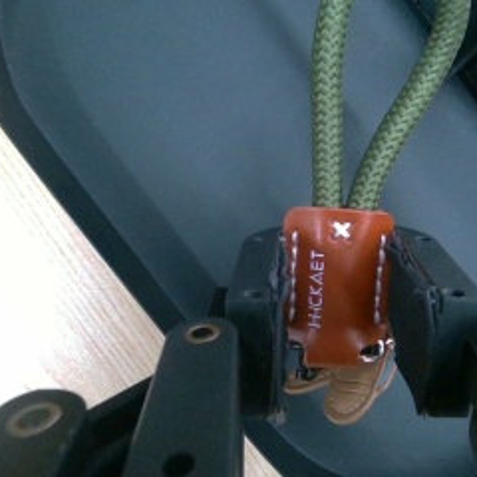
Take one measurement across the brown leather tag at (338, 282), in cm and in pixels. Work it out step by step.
Real size ≈ 3.2 cm
Endpoints: (338, 209), (338, 366)
Size in the image = 366 − 209 = 157 px
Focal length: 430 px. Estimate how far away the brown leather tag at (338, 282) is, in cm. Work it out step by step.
Depth = focal length × real size / size in the image = 430 × 3.2 / 157 = 8.8 cm
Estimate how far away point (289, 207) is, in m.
0.172
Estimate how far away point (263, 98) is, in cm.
17.1
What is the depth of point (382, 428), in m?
0.174
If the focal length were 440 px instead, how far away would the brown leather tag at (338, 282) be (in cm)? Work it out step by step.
Depth = focal length × real size / size in the image = 440 × 3.2 / 157 = 9.0 cm
